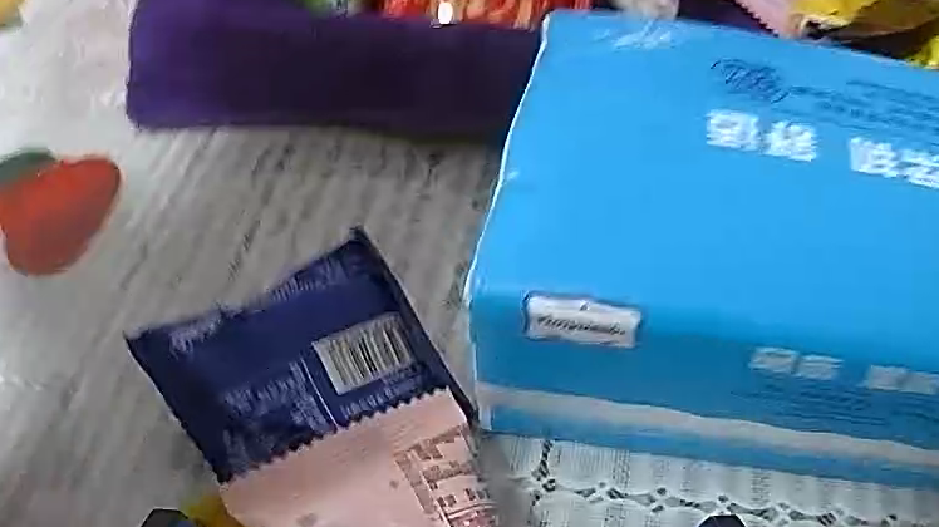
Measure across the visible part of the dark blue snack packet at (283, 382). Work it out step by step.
Actual size ≈ 5.7 cm
Endpoints: (185, 430), (416, 319)
Size in pixels = sqrt((416 - 185)^2 + (430 - 319)^2) = 256 px
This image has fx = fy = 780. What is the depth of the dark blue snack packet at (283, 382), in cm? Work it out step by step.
Depth = focal length * actual size / size in pixels = 780 * 5.7 / 256 = 17.4 cm
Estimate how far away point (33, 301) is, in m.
0.208
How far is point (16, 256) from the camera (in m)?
0.219
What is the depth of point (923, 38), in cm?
20.0
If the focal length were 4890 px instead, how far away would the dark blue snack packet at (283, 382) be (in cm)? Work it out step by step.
Depth = focal length * actual size / size in pixels = 4890 * 5.7 / 256 = 108.9 cm
